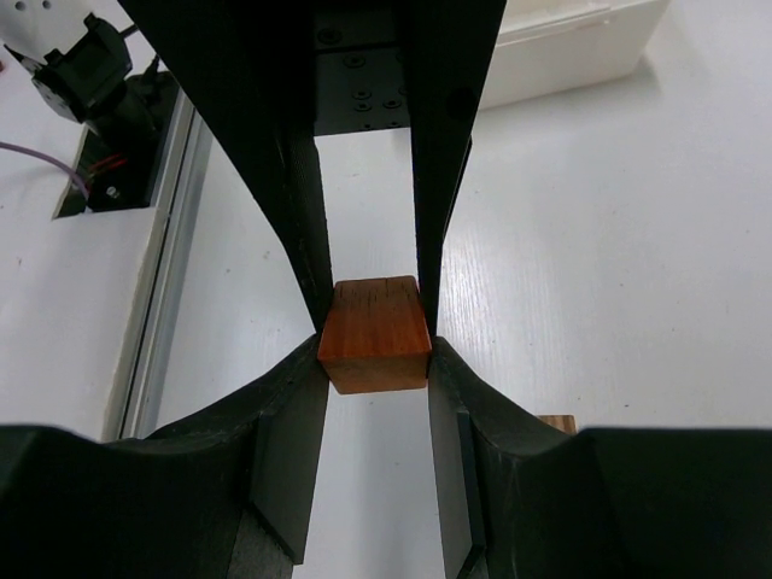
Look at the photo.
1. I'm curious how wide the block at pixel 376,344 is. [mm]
approx. 31mm
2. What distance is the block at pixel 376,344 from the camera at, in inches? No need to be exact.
approx. 5in
